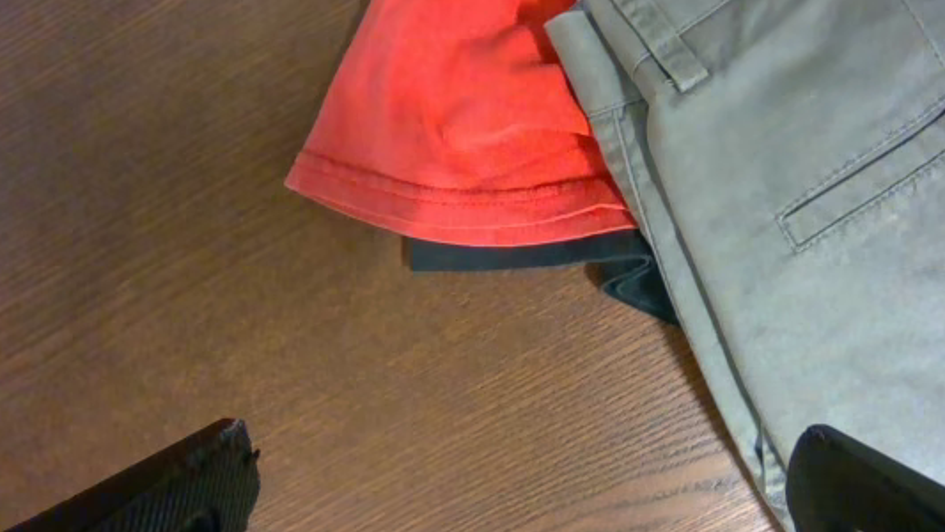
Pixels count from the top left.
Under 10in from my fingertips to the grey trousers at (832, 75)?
Yes.

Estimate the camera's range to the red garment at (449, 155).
8.6in.

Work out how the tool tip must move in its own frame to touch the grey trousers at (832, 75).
Right: 3.9in, up: 1.7in, forward: 4.7in.

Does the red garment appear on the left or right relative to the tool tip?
Left.

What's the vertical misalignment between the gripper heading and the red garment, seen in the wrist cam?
Up: 0.4in.

